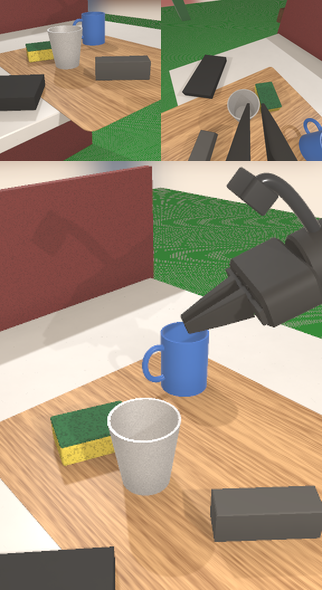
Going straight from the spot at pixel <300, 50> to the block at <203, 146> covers 0.651 metres.
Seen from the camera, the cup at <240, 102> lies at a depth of 0.331 metres.
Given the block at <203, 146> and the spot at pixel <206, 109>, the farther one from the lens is the spot at pixel <206, 109>.
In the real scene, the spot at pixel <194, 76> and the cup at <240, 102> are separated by 0.225 metres, point to point.
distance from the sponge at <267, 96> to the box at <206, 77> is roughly 0.258 metres
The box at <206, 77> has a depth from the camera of 0.399 metres.
